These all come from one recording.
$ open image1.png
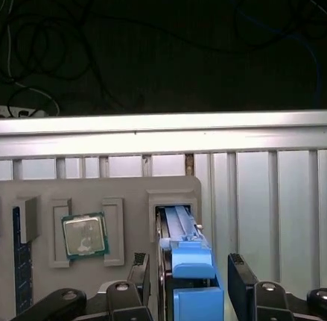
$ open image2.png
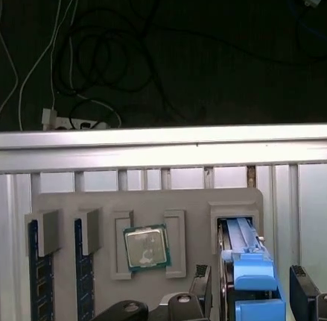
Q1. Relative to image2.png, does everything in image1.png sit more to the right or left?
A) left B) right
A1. A

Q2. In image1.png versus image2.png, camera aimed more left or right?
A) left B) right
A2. B

